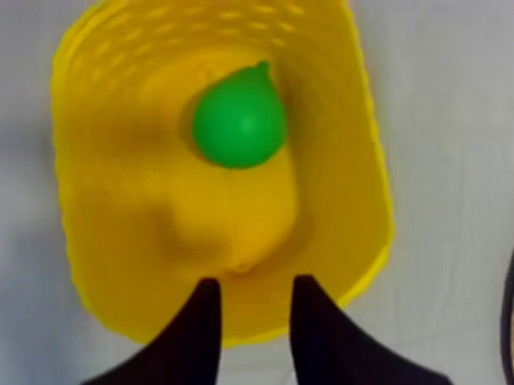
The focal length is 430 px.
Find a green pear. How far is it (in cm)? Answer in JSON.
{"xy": [239, 117], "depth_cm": 27.8}
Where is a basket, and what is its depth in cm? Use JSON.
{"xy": [359, 212], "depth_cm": 26.4}
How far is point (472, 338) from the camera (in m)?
0.340
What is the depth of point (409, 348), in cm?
34.3
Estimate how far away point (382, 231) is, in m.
0.232
